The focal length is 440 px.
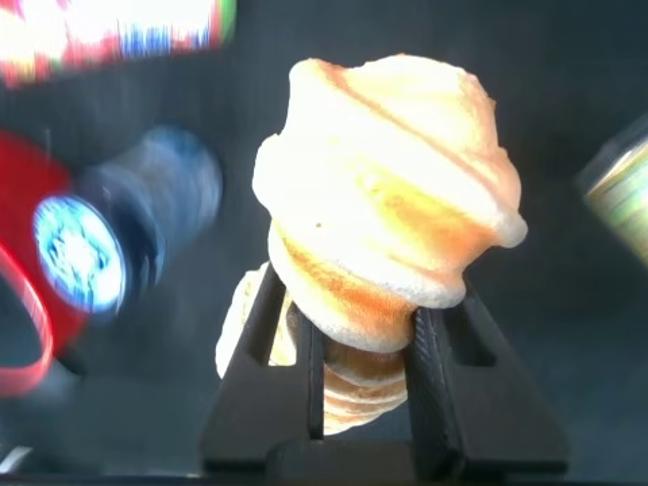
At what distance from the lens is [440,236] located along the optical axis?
0.082 m

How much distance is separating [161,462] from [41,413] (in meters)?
0.127

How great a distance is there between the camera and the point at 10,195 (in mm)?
225

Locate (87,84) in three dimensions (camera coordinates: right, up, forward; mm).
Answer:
(-121, 81, 223)

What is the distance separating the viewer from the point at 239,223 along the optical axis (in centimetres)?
24.3

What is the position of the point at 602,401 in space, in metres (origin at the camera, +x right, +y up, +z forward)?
(0.152, -0.087, 0.236)

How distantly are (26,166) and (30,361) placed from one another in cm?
13.6

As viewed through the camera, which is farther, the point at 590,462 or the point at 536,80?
the point at 590,462

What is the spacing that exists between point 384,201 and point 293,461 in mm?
45

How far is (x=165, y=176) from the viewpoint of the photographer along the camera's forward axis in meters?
0.200

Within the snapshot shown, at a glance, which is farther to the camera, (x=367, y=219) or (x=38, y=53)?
(x=38, y=53)

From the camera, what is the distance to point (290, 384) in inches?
3.06

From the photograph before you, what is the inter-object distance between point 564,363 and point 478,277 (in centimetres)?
6.9

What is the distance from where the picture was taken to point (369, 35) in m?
0.177

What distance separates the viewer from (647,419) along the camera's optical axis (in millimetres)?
234

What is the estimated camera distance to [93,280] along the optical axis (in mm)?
174

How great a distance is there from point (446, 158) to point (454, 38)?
0.116m

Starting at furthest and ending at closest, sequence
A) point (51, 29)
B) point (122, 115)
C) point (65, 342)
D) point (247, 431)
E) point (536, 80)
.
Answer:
point (65, 342)
point (122, 115)
point (51, 29)
point (536, 80)
point (247, 431)

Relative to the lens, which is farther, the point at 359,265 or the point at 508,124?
the point at 508,124

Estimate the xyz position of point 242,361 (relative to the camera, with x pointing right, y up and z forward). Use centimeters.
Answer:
(-1.5, -2.2, 8.2)

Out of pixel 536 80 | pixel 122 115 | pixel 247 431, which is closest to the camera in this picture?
pixel 247 431

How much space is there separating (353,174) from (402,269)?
20 mm

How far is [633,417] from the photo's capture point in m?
0.236
